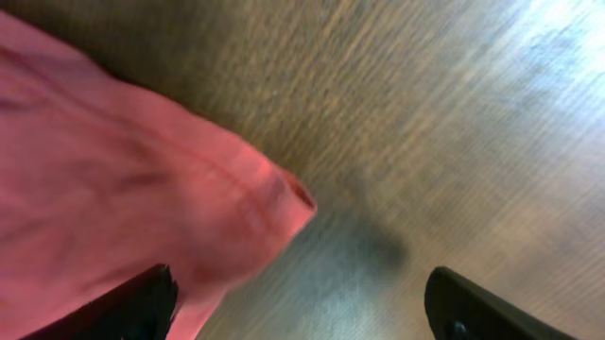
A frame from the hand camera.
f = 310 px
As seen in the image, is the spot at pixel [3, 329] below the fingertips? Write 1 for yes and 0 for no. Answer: 1
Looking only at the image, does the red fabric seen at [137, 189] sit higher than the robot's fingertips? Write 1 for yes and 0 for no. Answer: 1
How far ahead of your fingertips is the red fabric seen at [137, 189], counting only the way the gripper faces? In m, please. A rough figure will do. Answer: About 0.02 meters
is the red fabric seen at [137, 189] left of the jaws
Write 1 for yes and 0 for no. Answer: 1
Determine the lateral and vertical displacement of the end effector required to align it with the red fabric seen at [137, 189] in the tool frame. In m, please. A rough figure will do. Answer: Left: 0.06 meters, up: 0.02 meters
